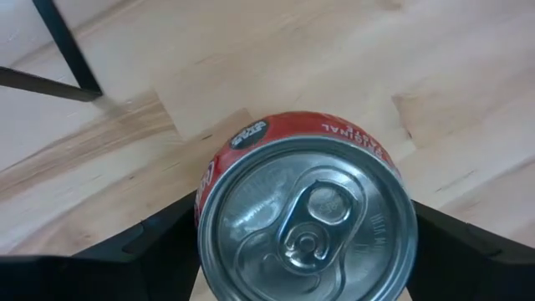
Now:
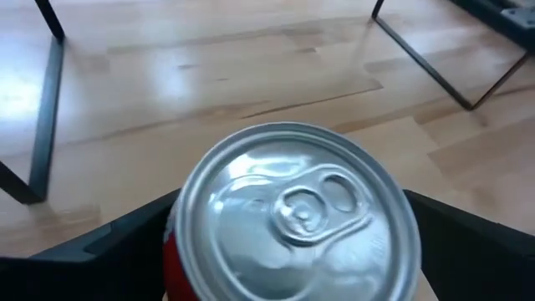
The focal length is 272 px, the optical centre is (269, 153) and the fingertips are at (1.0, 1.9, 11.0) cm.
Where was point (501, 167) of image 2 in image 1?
out of view
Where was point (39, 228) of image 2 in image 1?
[114, 120]
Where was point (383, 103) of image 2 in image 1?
out of view
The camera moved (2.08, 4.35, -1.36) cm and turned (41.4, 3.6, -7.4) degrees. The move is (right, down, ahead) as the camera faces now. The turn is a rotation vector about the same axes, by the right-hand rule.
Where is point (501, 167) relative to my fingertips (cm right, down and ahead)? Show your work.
Match in image 1: out of view, so can't triangulate
Estimated depth ≈ 25.0 cm
Right of the camera ≈ 21.7 cm
Down from the camera ≈ 1.3 cm
Offset = (right, down, depth) - fingertips = (21.7, 1.3, 25.0) - (1.0, 1.9, 11.0) = (20.7, -0.6, 14.0) cm
Is that point where the fingertips would close? no
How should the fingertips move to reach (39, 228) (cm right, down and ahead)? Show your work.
Match in image 1: (114, 120)
Lens distortion: small
Corrected for the turn = (114, 120) rotated by (-41.4, -3.6, 7.4) degrees = (52, 314)
Parallax in y = 314 - 228 = 86 px
Pixels from centre = 314 - 153 = 161 px
Depth = (focal length · move down - pixels from centre · move ahead) / parallax = (272 · 4.35 - 161 · (-1.36)) / 86 = (1183.2 - (-218.96)) / 86 = 1402.16 / 86 = 16.3 cm
Right of the camera ≈ -14.0 cm
Down from the camera ≈ 4.6 cm
Offset = (right, down, depth) - fingertips = (-14.0, 4.6, 16.3) - (1.0, 1.9, 11.0) = (-15.0, 2.7, 5.3) cm
Is that point where the fingertips would close? no
